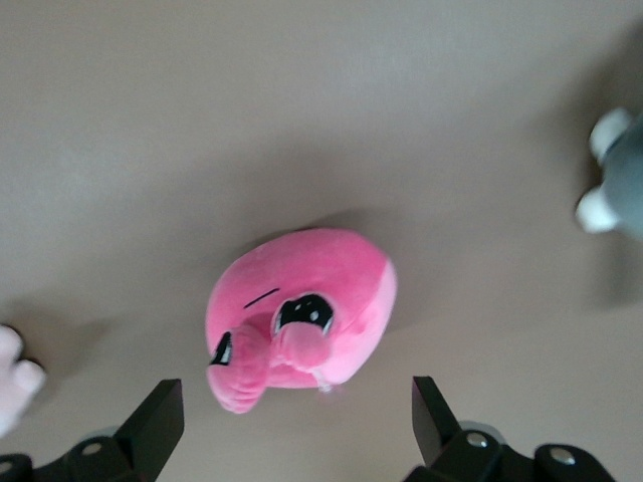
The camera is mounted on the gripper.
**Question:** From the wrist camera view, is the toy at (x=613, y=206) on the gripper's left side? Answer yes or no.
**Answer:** no

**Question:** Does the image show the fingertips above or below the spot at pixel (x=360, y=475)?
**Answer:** above

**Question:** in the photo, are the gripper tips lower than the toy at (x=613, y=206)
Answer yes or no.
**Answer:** yes

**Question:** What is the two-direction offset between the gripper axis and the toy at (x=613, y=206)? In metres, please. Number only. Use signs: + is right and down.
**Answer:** 0.283, -0.070

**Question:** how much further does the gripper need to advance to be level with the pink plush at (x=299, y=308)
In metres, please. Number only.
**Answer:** 0.110

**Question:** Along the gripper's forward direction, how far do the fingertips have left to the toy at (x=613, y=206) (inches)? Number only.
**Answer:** 8.0

